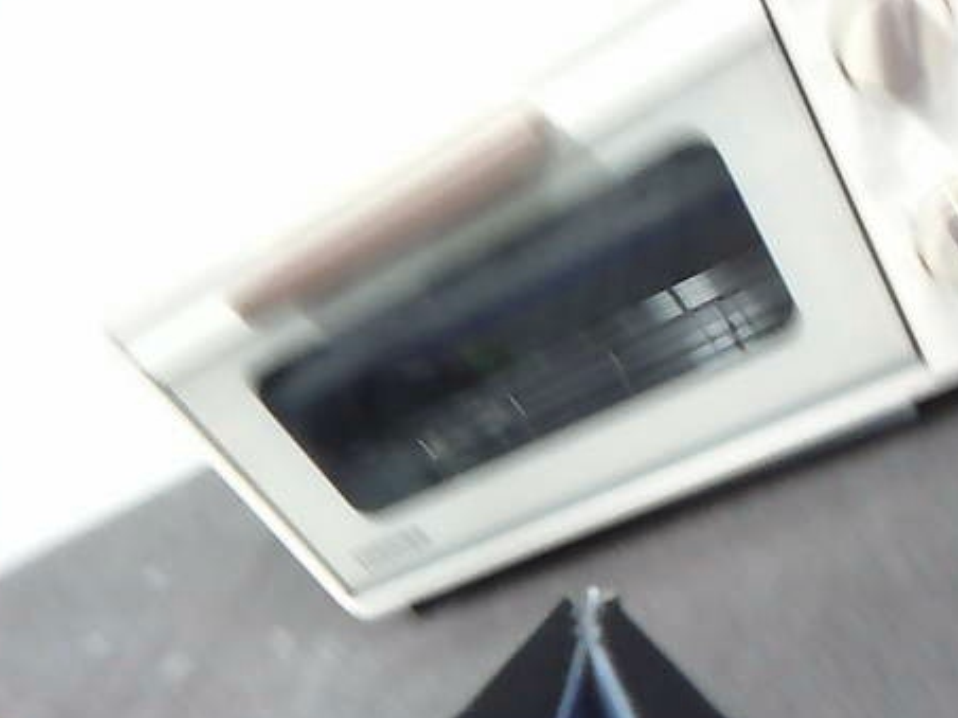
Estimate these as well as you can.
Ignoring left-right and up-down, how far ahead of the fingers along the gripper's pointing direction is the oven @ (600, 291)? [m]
Something like 0.258 meters.

